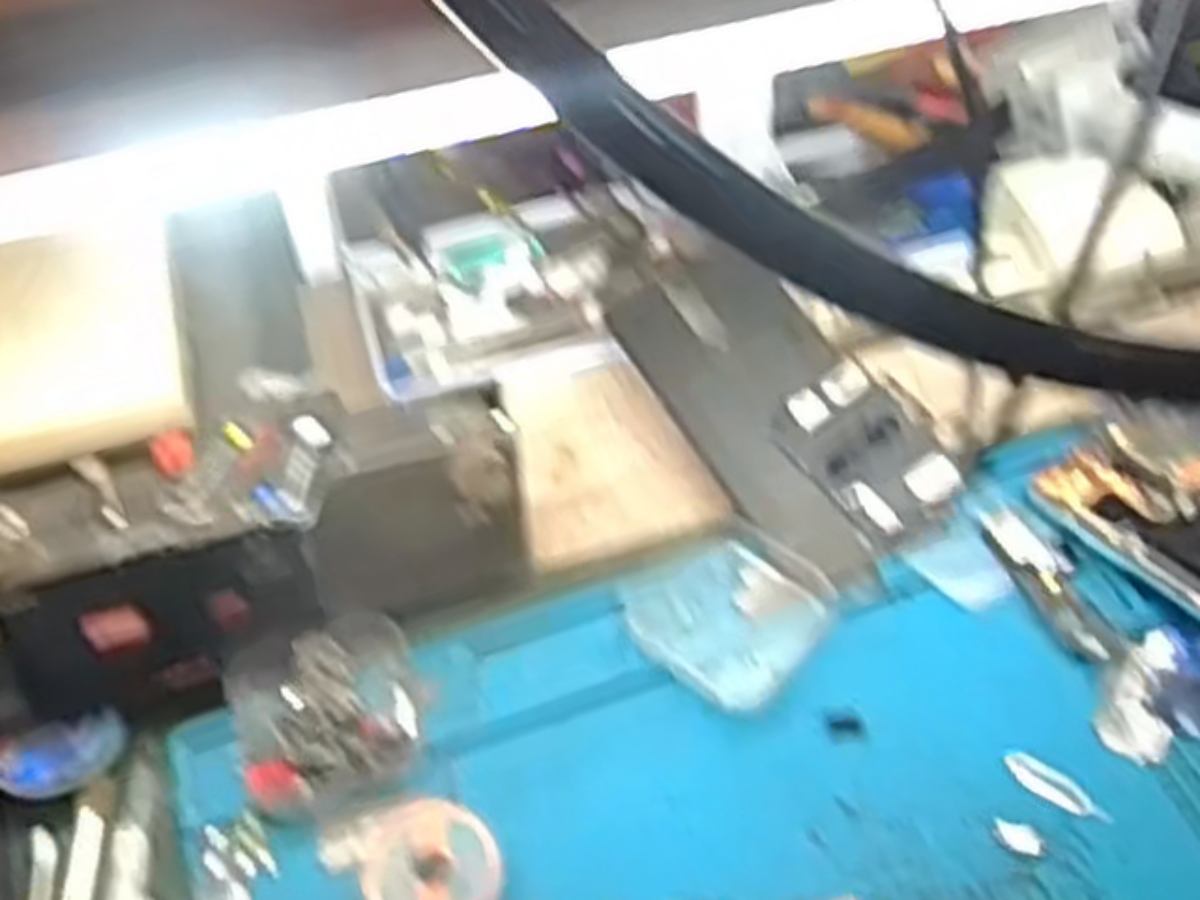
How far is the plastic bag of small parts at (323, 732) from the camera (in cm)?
49.4
